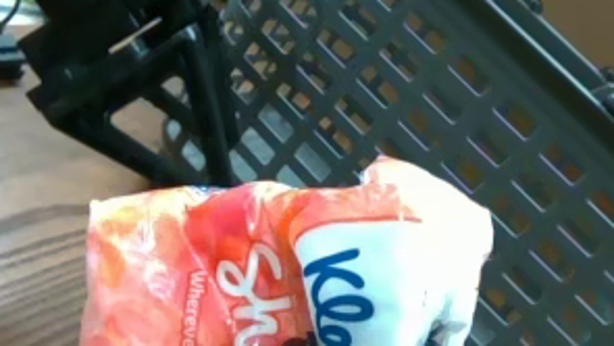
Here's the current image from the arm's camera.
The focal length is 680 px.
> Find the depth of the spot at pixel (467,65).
376 millimetres
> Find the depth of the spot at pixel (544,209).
376 millimetres
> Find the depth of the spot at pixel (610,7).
727 millimetres
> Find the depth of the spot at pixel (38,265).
401 millimetres
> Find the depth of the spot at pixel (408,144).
403 millimetres
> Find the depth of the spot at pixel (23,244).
404 millimetres
